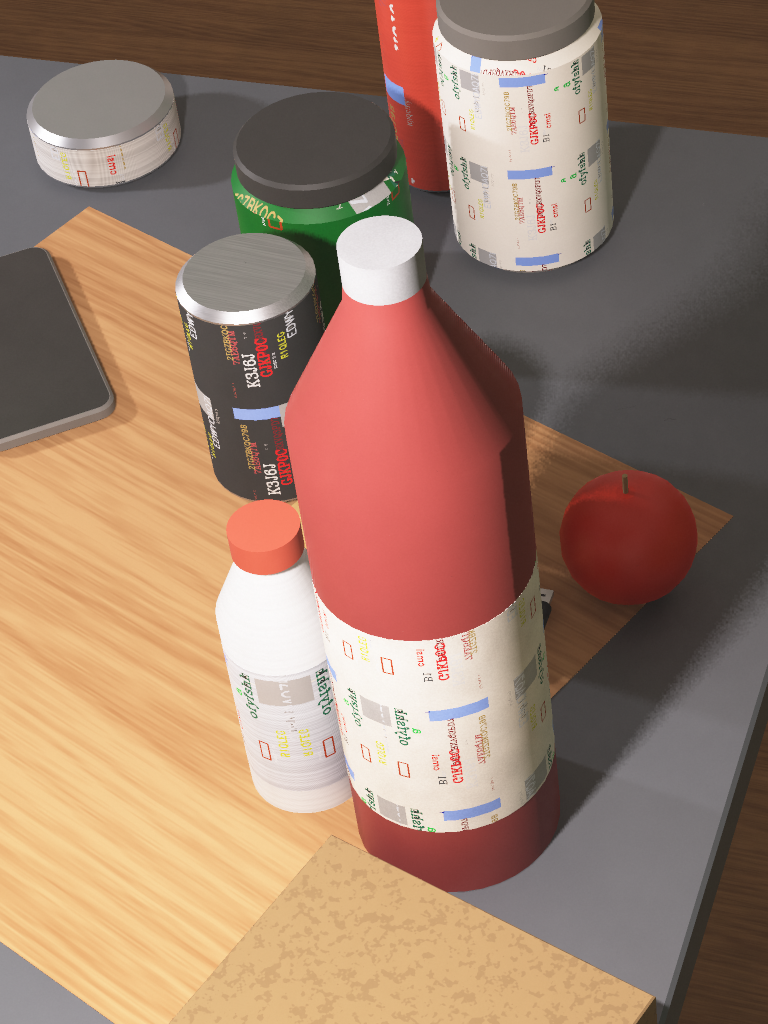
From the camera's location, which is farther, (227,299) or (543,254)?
(543,254)

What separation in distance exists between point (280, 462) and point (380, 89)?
1.610 m

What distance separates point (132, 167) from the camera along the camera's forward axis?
1439mm

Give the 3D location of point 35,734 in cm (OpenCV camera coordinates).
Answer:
(-15.8, 10.1, 115.5)

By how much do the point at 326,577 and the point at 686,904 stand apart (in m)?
0.219

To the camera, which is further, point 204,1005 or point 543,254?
point 543,254

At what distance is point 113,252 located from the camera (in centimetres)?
140.5

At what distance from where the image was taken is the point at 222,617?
104.3 centimetres

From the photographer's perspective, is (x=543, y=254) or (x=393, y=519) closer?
(x=393, y=519)

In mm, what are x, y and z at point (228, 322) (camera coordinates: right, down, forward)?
(-71, -87, 1163)

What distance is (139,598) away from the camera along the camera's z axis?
47.65 inches

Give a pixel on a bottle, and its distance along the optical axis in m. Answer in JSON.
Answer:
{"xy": [280, 662], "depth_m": 1.038}

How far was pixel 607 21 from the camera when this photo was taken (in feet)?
9.248

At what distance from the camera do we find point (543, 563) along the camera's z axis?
1198 millimetres

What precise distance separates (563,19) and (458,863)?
1.446ft

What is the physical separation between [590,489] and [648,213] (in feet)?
0.908

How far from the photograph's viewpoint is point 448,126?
4.301 feet

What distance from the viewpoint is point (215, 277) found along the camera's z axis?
118.3cm
